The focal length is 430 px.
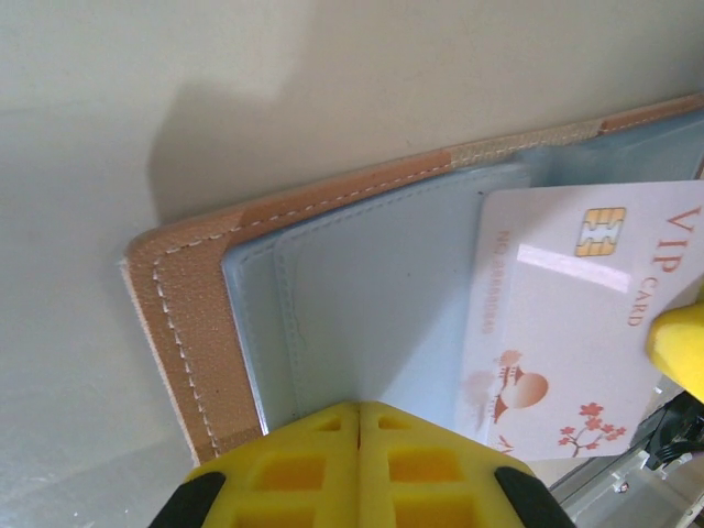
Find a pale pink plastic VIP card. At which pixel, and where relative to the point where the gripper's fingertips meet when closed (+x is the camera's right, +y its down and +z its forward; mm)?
[561,330], offset (50, -18, 12)

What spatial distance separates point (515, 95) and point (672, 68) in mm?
57

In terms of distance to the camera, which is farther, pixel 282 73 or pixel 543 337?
pixel 543 337

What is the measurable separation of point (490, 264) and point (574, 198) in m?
0.02

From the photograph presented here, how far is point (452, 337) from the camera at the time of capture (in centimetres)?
10.0

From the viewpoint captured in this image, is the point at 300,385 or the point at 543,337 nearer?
the point at 300,385

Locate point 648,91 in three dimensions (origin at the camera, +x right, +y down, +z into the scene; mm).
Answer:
(75, -43, 108)

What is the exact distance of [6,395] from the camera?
0.06 meters

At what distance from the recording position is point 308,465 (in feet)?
0.23

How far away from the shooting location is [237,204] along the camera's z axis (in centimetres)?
6.5

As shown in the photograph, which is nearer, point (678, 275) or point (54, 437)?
point (54, 437)

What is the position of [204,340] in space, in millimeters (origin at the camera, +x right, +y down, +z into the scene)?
(-23, 12, 68)

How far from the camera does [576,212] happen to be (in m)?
0.09

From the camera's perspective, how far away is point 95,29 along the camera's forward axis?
4.8cm

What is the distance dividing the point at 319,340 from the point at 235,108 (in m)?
0.04

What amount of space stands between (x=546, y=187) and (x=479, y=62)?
2.8 cm

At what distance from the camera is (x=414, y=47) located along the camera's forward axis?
6.9 centimetres

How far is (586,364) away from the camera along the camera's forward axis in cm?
11.1
